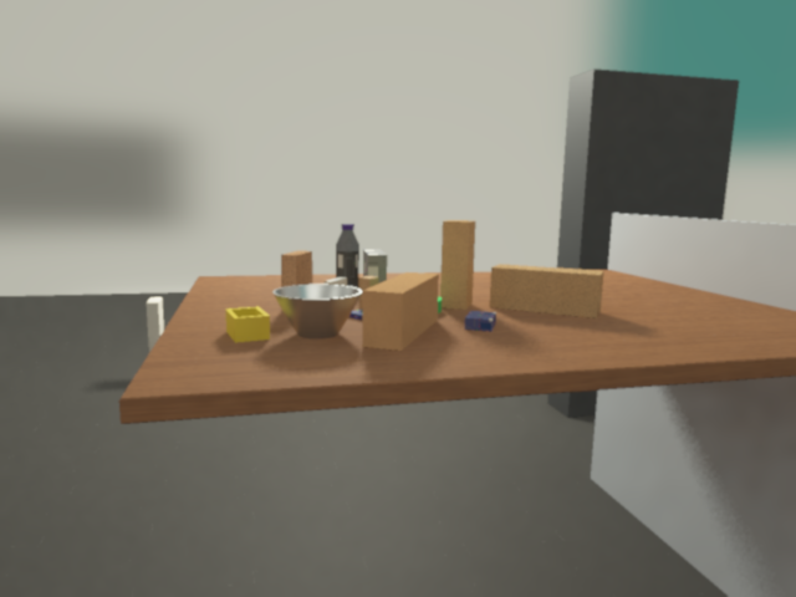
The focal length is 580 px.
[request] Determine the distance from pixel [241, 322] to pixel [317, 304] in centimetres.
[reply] 12.0
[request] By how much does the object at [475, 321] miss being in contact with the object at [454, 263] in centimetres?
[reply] 10.9
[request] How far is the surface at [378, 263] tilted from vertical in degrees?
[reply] 0
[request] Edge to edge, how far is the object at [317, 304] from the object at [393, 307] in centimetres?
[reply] 2.5
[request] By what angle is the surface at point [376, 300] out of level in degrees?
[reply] 90
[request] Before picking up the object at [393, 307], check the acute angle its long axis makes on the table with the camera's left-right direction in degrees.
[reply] 72
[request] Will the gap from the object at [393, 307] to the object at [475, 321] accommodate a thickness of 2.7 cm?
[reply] yes
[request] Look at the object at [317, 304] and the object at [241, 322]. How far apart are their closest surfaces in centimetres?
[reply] 2.2
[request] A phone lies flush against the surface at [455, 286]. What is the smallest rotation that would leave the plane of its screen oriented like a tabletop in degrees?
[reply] 90
